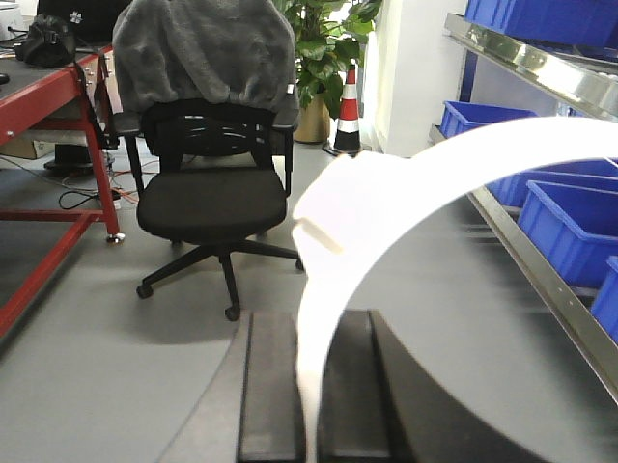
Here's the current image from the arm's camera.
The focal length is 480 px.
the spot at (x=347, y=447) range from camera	0.07 m
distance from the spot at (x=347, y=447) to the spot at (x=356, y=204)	0.04 m
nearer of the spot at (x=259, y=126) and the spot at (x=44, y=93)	the spot at (x=44, y=93)
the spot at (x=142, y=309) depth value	1.76 m
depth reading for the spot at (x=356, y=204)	0.09 m
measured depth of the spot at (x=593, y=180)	1.60 m
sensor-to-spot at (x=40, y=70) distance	1.68 m
